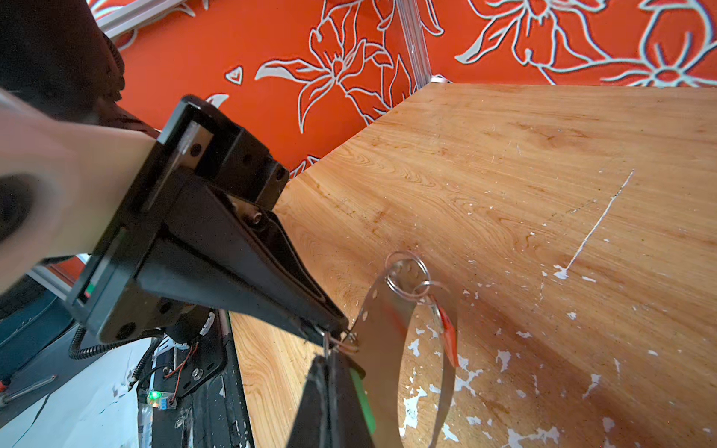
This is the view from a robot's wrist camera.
Q: hey which is further back, the spot at pixel (296, 117) or the spot at pixel (163, 46)
A: The spot at pixel (296, 117)
Q: Range to the spot at pixel (566, 368)? Round it.
A: 26 cm
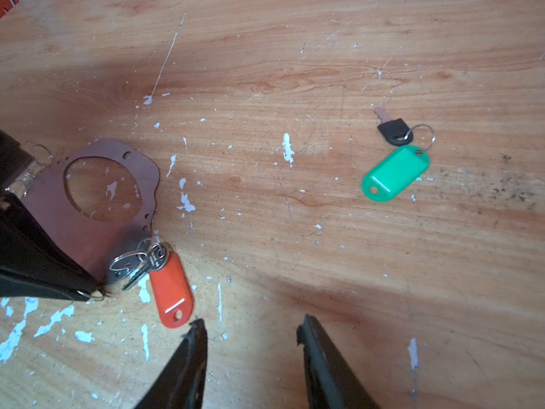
Q: hey which is further back, the spot at pixel (504, 252) or the spot at pixel (114, 59)
A: The spot at pixel (114, 59)
Q: Range to the spot at pixel (485, 49)? Round it.
A: 20 cm
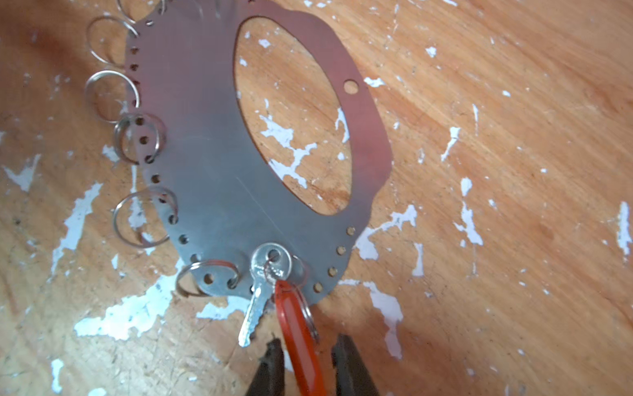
Q: hey which is further back, the spot at pixel (169, 2) or the spot at pixel (376, 286)
A: The spot at pixel (169, 2)
Q: Range to the spot at pixel (40, 138)? Round it.
A: 12 cm
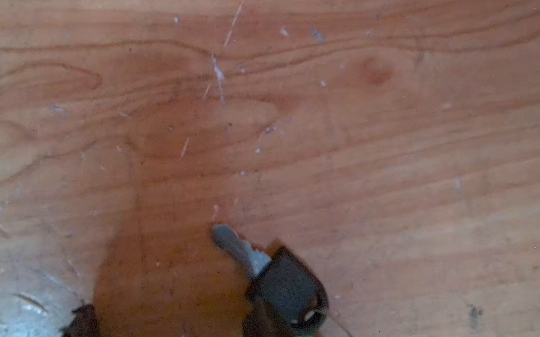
Q: Range to the spot at pixel (420, 29)? Round it.
A: 11 cm
